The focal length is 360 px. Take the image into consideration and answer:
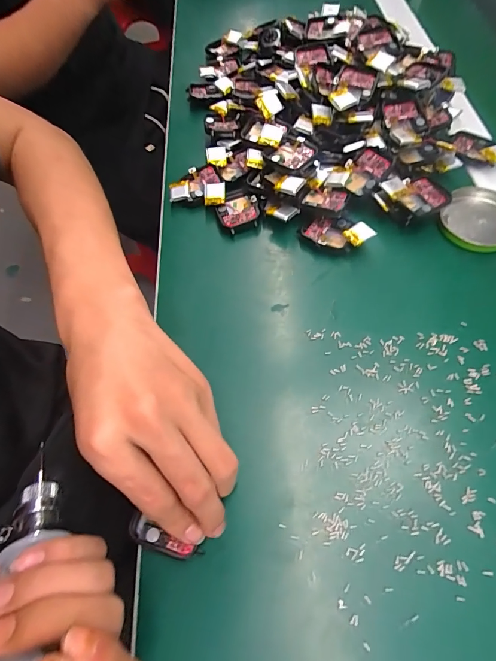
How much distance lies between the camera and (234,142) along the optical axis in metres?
0.354

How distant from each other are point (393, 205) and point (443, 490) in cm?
22.1

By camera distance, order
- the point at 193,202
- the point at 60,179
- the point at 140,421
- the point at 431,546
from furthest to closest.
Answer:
the point at 193,202, the point at 60,179, the point at 431,546, the point at 140,421

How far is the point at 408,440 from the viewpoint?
23.3 cm

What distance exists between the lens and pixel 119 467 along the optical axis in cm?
16.8

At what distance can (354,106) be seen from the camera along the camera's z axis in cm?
31.4

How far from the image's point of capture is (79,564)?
17.6 cm

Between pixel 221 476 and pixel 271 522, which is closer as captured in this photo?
pixel 221 476

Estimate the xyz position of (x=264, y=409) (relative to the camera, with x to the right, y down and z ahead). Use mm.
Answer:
(12, 54, 247)

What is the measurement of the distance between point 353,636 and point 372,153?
342 millimetres

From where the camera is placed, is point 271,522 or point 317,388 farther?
point 317,388

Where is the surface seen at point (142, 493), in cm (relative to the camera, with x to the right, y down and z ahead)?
(-5.1, 7.8, 17.5)

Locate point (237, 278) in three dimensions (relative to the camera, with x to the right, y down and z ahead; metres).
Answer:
(-0.009, -0.045, 0.302)

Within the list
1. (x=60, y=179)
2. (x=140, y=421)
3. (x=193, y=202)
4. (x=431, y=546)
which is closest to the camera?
(x=140, y=421)

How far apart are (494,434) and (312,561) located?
0.140 m

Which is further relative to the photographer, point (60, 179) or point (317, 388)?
point (60, 179)

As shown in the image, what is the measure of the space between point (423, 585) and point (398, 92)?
1.256 ft

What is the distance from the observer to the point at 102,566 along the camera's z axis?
7.11 inches

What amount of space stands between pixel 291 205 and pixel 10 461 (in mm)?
357

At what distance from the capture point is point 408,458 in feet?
0.749

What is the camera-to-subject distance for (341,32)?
1.253ft

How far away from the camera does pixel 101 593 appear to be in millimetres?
172

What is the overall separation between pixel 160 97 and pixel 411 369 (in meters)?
0.798
